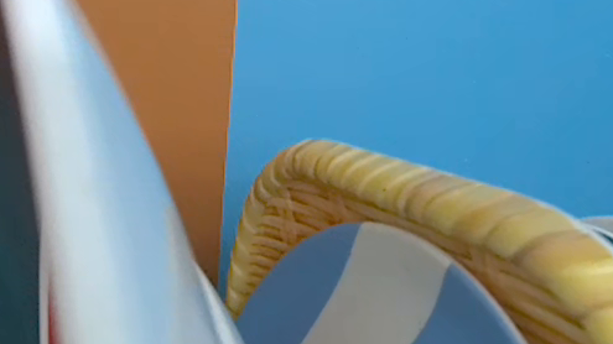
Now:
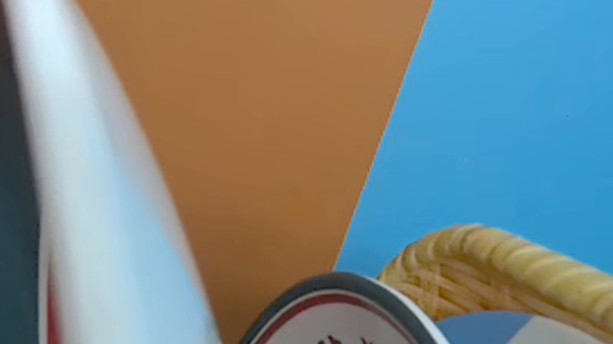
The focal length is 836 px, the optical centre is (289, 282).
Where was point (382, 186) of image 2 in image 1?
[248, 118]
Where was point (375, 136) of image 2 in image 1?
[227, 70]
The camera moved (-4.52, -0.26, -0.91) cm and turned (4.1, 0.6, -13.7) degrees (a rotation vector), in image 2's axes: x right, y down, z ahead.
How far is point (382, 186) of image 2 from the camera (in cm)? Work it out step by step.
Same point in image 1: (248, 118)
Lens distortion: small, but non-square pixels can throw off triangulation
Estimated depth: about 33.9 cm
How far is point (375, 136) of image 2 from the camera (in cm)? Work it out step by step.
Same point in image 1: (227, 70)
Lens distortion: small, but non-square pixels can throw off triangulation
Estimated depth: about 33.1 cm
